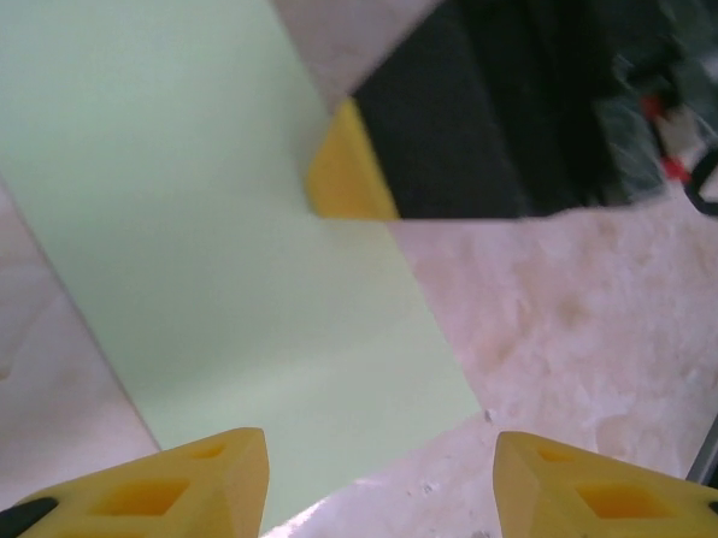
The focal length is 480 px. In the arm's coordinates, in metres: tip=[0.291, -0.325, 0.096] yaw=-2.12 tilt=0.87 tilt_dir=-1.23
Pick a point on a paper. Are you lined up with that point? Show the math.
Paper: pixel (164, 118)
Going straight down, the gripper lands at: (234, 416)
Error right in the picture ≈ -0.031 m
Error up in the picture ≈ 0.099 m
Picture right, in the arm's axes = (cos(yaw), sin(yaw)) = (cos(-2.12), sin(-2.12)) = (-0.522, -0.853)
Picture up, in the arm's axes = (-sin(yaw), cos(yaw)) = (0.853, -0.522)
Move = error right * picture right + error up * picture up = -0.031 * (-0.522, -0.853) + 0.099 * (0.853, -0.522) = (0.101, -0.025) m
Goal = tip + move = (0.291, -0.325) + (0.101, -0.025) = (0.392, -0.350) m
Distance to move = sqrt(0.101^2 + (-0.025)^2) = 0.104 m
Lined up (within 0.02 m)? 0.104 >= 0.02, so no
